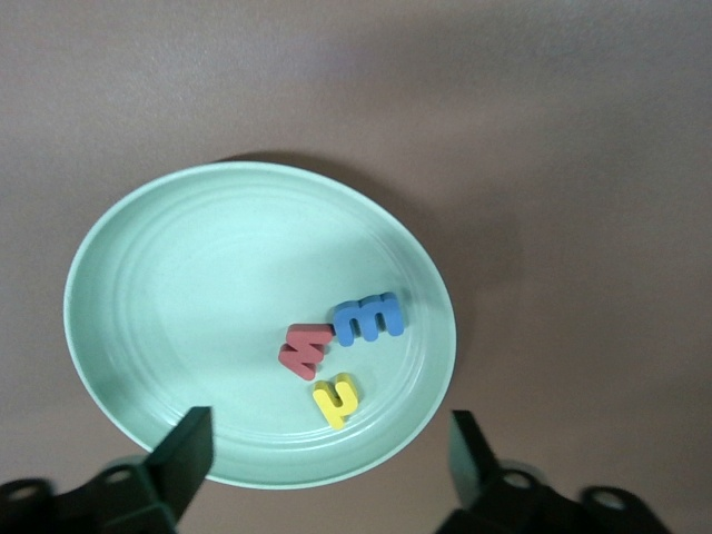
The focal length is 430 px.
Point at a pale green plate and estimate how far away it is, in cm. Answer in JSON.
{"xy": [200, 289], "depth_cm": 23.3}
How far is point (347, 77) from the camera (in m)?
0.193
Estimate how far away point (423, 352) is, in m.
0.239
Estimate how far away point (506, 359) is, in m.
0.258
